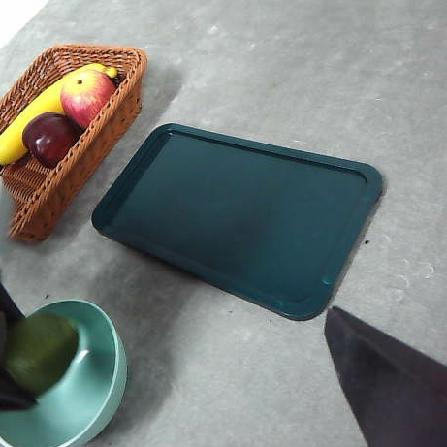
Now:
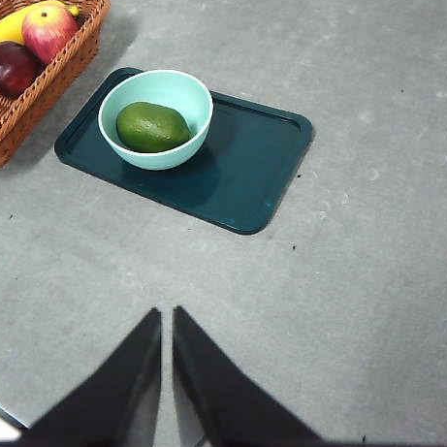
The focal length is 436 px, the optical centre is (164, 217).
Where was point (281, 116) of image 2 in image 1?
[342, 167]
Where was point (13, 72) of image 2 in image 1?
[52, 143]
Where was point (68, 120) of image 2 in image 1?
[108, 186]
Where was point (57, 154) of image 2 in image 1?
[94, 225]
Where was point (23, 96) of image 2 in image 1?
[56, 169]
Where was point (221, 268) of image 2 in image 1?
[268, 364]
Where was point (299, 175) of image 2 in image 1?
[367, 240]
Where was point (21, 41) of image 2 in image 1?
[61, 110]
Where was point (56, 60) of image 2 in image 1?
[90, 128]
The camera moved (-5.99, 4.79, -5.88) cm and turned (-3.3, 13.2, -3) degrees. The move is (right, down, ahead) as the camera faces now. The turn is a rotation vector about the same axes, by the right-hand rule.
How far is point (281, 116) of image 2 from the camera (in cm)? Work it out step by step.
In image 1: (342, 167)
Lens distortion: small
Corrected for the turn = (342, 167) rotated by (3.3, -13.2, 3) degrees = (237, 152)
Shift in x = 237 - 281 = -44 px
Pixels from centre = 237 - 164 = 73 px
Depth = (focal length * move right - pixels from centre * move ahead) / shift = (436 * (-5.99) - 73 * (-5.88)) / (-44) = (-2611.64 - (-429.24)) / (-44) = -2182.4 / (-44) = 49.6 cm
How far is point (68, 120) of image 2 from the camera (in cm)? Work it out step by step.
In image 1: (108, 186)
Lens distortion: small
Corrected for the turn = (108, 186) rotated by (3.3, -13.2, 3) degrees = (3, 152)
Shift in x = 3 - 68 = -65 px
Pixels from centre = 3 - 164 = -161 px
Depth = (focal length * move right - pixels from centre * move ahead) / shift = (436 * (-5.99) - (-161) * (-5.88)) / (-65) = (-2611.64 - 946.68) / (-65) = -3558.32 / (-65) = 54.7 cm
